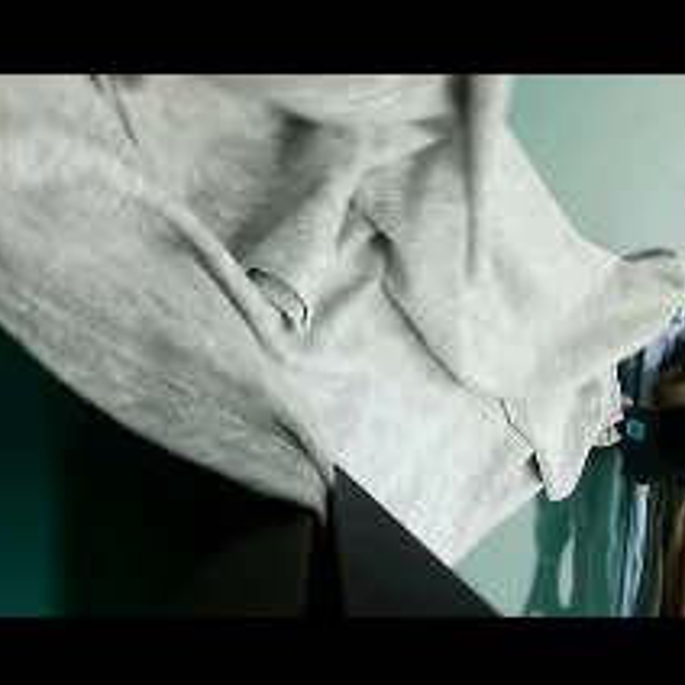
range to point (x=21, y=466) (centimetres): 20
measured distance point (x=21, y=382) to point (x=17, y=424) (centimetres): 1
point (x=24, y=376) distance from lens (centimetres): 19
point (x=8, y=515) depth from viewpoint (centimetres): 20
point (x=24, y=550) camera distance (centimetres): 20
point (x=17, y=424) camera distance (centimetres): 19
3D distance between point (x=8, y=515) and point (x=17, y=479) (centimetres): 1
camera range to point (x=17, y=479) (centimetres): 20
